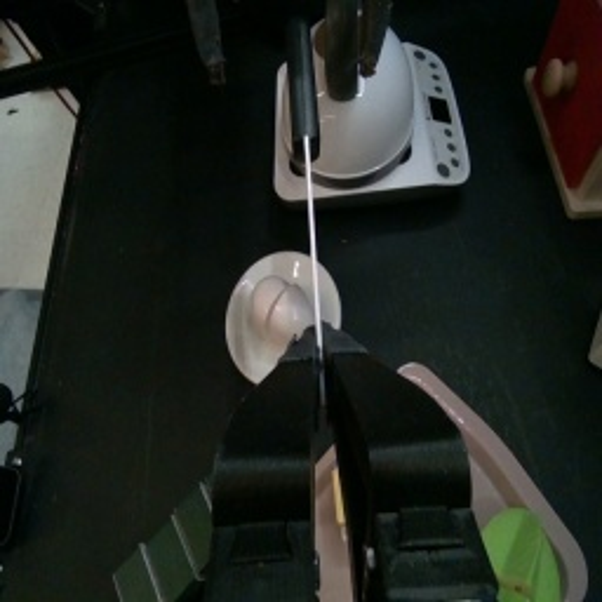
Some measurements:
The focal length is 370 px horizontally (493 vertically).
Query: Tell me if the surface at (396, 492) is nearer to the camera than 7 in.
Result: yes
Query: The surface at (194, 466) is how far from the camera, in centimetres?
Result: 29.7 cm
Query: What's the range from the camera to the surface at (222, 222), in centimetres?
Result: 39.9 cm
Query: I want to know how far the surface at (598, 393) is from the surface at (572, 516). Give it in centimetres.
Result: 7.8 cm
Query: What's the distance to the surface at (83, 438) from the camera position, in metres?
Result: 0.320 m
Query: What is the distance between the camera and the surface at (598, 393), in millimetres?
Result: 282 mm
